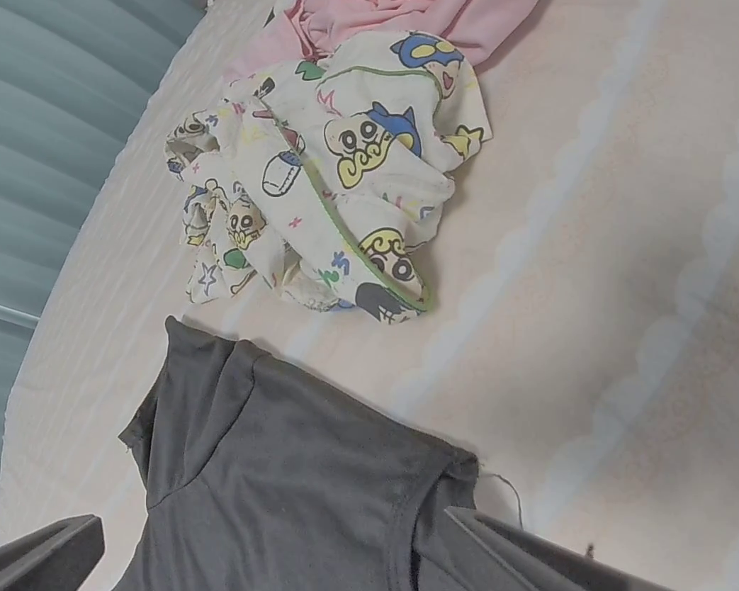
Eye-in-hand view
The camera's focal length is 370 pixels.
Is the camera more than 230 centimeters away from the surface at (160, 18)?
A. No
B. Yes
A
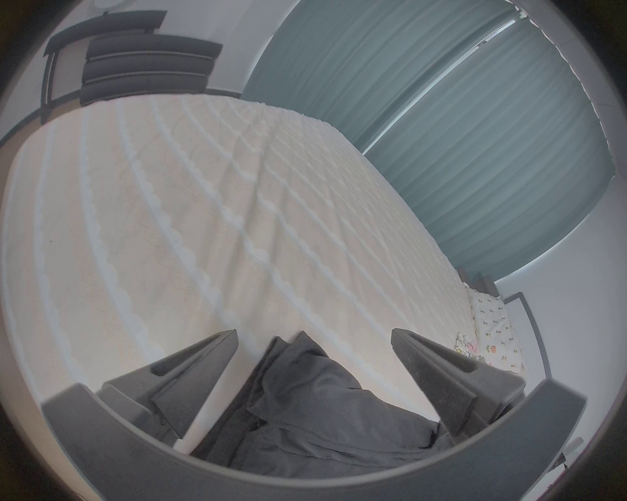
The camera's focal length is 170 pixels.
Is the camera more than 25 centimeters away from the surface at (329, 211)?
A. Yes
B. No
A
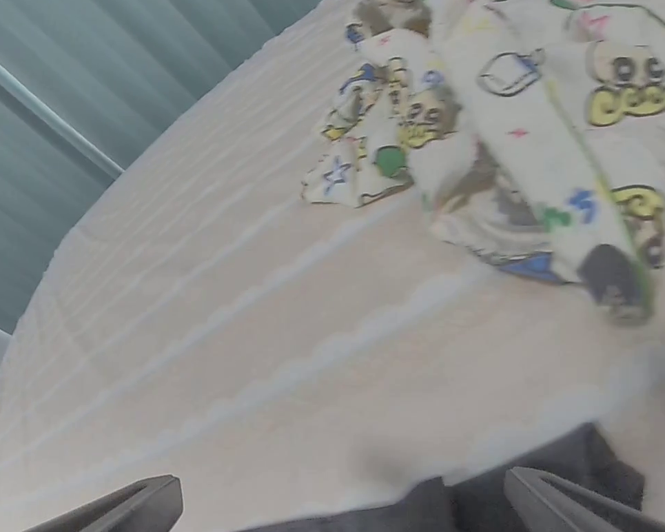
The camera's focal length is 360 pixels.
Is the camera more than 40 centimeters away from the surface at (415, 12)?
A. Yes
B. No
B
